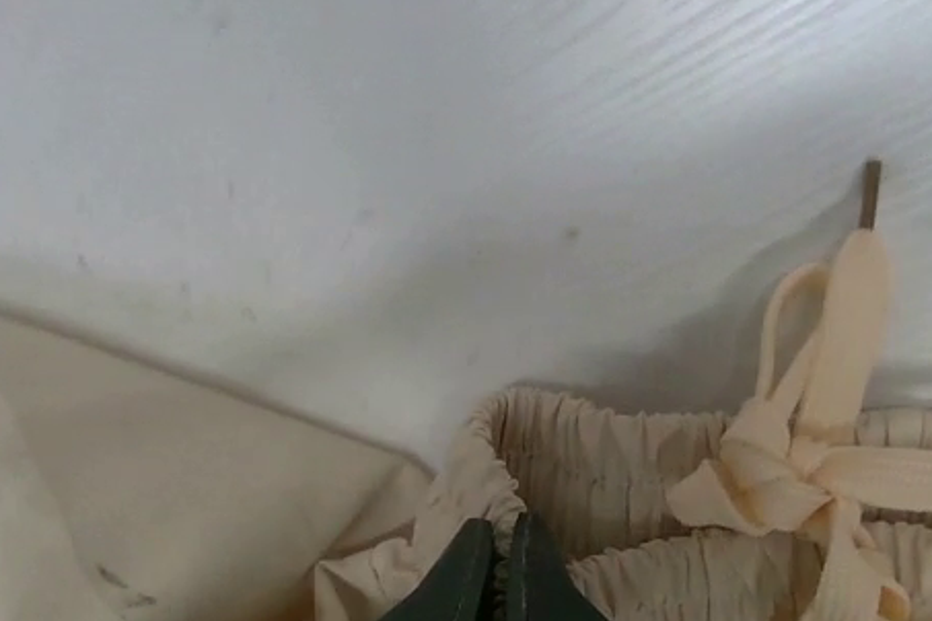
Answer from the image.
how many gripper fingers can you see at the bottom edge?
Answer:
Two
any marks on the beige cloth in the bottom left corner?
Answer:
Yes, there are a couple of small dark smudges on it.
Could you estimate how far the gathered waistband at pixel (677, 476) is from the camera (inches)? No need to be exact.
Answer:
7 inches
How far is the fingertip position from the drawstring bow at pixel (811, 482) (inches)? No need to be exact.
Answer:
2 inches
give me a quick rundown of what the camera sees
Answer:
A beige garment lies on a whitish surface, with its gathered edge and a tied cord at the lower right. Another stretch of beige fabric covers the lower left. Dark gripper tips poke in at the bottom, right by the gathered edge.
